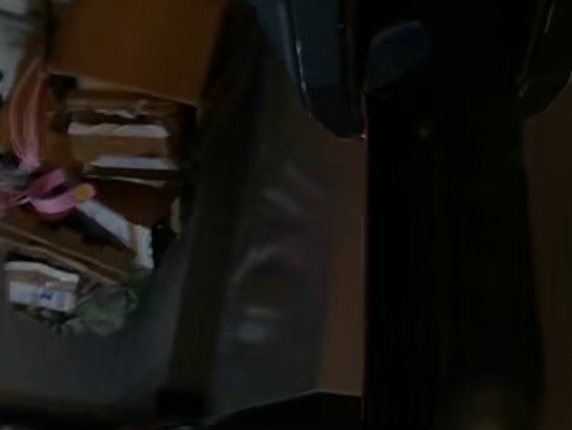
Q1. Let me know the depth of the point at 89,102. Use feet.
A1. 3.8 ft

Q2. From the camera, how far is the point at 64,80? Use feet.
A2. 3.9 ft

Q3. For this image, is the point at 156,228 less than 9 ft away from the camera? Yes or no?
A3. Yes

Q4. what depth is the point at 147,223 at
Use feet.
A4. 4.4 ft

Q5. What distance is the point at 49,74 from the camera at? Use feet.
A5. 3.9 ft

